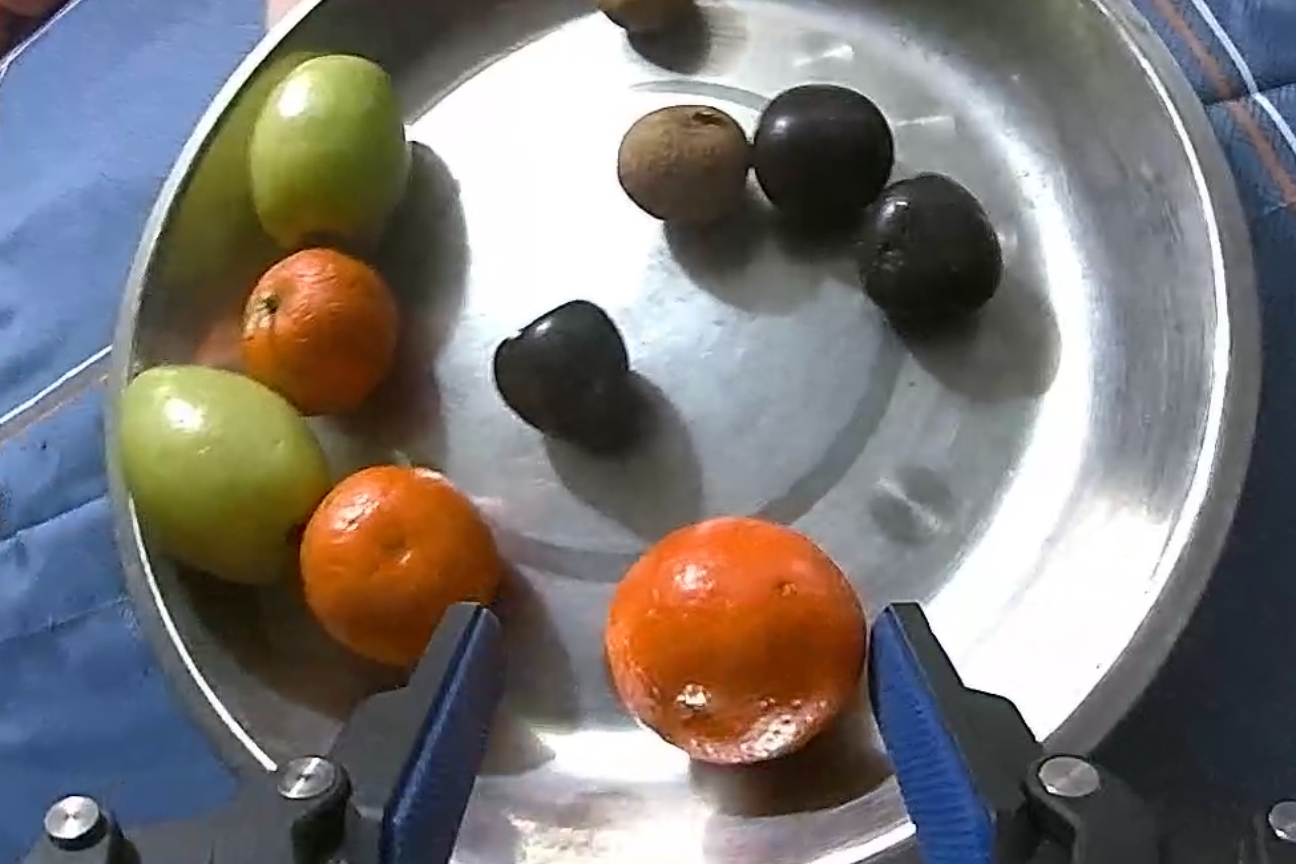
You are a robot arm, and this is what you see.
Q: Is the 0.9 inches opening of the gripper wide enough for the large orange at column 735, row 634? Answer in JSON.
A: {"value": false}
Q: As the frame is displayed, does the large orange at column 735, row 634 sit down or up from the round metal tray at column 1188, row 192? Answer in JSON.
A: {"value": "down"}
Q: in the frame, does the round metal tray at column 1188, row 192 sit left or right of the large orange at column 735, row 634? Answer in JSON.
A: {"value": "right"}
